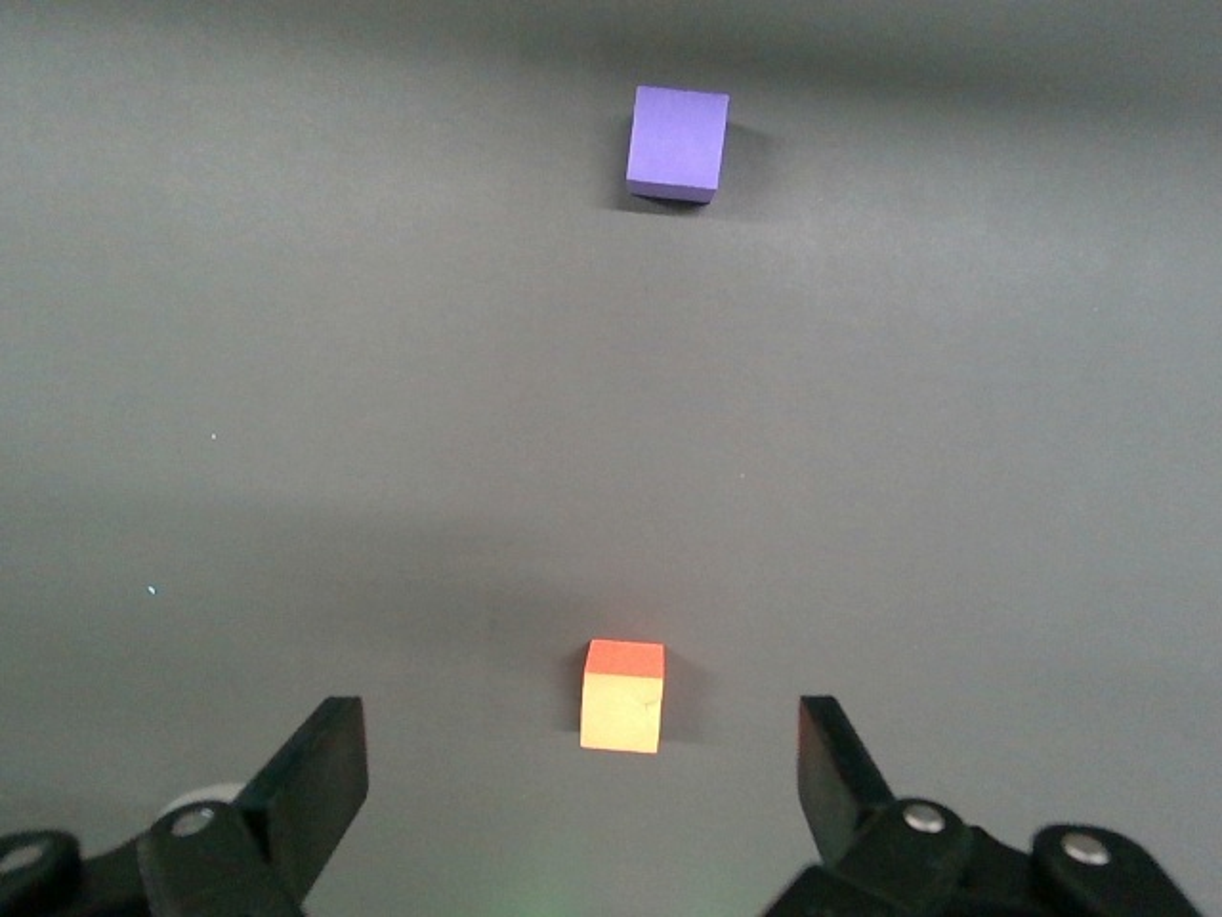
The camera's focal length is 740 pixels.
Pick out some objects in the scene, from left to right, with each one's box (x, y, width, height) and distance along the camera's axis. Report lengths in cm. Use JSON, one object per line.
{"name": "orange and yellow block", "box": [580, 640, 84, 113], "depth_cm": 55.7}
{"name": "purple cube", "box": [626, 86, 103, 117], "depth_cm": 48.6}

